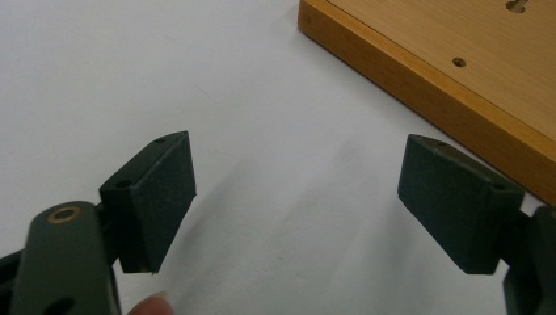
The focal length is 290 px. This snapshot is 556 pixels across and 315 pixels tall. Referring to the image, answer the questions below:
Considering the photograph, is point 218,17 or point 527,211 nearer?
point 527,211

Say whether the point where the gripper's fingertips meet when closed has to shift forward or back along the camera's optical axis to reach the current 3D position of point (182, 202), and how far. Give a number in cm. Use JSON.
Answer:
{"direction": "back", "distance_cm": 2.0}

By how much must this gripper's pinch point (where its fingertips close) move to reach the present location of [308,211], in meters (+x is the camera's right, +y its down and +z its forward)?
(0.003, 0.020, 0.005)

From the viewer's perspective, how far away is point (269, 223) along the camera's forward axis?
114 millimetres

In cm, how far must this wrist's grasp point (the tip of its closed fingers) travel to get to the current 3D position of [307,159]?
1.7

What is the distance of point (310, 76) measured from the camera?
0.151 meters

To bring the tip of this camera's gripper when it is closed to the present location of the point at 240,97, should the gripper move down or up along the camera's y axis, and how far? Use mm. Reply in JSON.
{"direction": "up", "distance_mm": 32}

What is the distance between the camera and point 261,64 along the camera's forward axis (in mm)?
154

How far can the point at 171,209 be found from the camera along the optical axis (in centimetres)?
8.4

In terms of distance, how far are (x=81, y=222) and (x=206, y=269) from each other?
2.09 inches

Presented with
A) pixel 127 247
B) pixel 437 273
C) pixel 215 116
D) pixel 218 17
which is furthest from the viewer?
pixel 218 17

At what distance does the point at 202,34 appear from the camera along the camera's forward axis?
16.4 centimetres

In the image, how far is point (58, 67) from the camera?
5.88 inches

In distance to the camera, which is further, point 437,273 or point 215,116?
point 215,116

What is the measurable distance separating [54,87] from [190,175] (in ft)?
0.339

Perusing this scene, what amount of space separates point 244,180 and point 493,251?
8.7 centimetres

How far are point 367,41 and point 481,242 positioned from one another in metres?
0.099

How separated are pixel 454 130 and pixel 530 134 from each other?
0.086 ft

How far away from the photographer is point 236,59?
0.156 metres

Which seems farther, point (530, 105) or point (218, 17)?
point (218, 17)

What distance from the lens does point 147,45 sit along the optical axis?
159mm

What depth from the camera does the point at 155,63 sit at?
0.500 ft

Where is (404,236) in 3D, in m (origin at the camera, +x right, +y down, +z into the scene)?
(0.050, 0.031, 0.113)

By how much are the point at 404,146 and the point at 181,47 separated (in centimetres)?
12.9

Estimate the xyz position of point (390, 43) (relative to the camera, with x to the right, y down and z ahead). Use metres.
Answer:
(0.052, -0.053, 0.132)

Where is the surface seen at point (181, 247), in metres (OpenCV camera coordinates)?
(-0.037, 0.034, 0.108)

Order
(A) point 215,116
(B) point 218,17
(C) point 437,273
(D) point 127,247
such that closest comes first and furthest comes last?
(D) point 127,247 → (C) point 437,273 → (A) point 215,116 → (B) point 218,17
